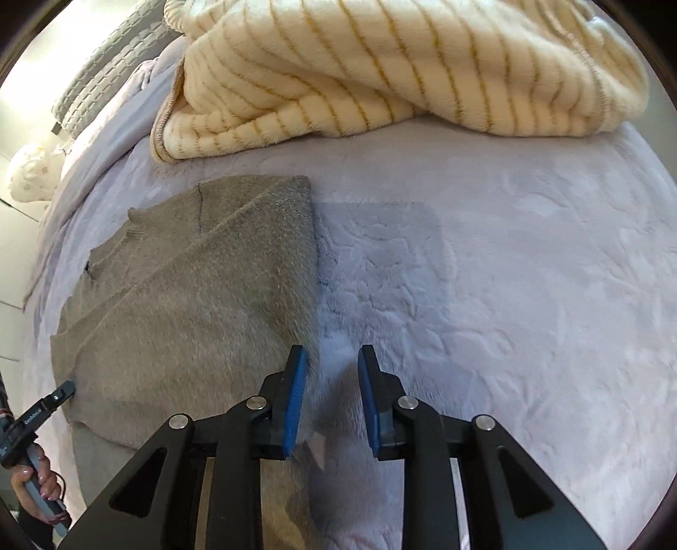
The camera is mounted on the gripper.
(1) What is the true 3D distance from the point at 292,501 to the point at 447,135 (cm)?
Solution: 24.4 cm.
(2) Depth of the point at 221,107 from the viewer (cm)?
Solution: 16.2 cm.
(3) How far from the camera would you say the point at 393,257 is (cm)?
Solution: 13.5 cm.
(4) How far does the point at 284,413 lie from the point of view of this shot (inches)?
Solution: 3.0 in.
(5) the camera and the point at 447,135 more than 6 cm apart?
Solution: Yep.
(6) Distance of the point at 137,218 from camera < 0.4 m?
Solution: Yep.
